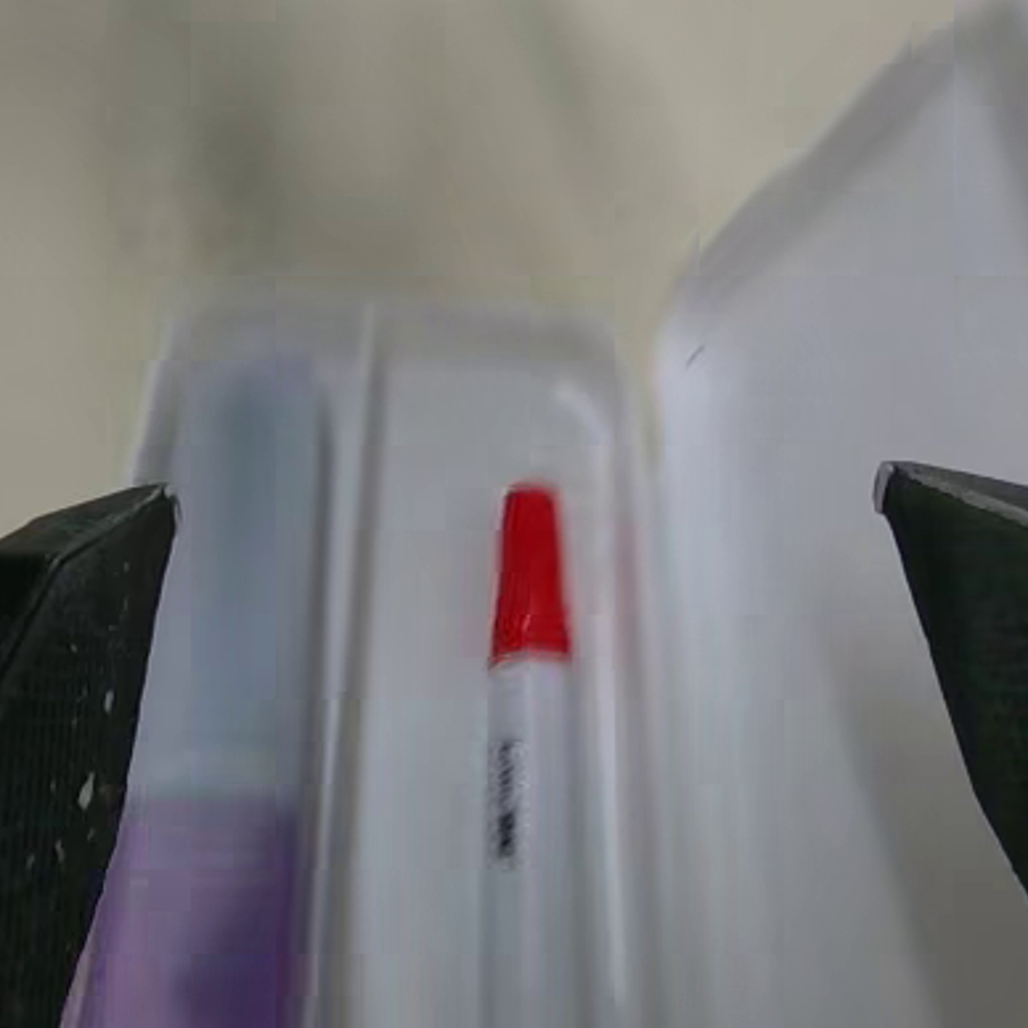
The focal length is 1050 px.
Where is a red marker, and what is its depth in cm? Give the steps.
Location: (531, 986)
Opposite edges: (491, 761), (573, 761)
Span in the image = 573 - 491 = 82 px
Physical span ≈ 1.3 cm
Distance = focal length * physical span / span in the image = 1050 * 1.3 / 82 = 16.6 cm
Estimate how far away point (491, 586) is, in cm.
18.4
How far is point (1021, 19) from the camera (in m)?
0.128
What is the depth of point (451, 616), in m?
0.180
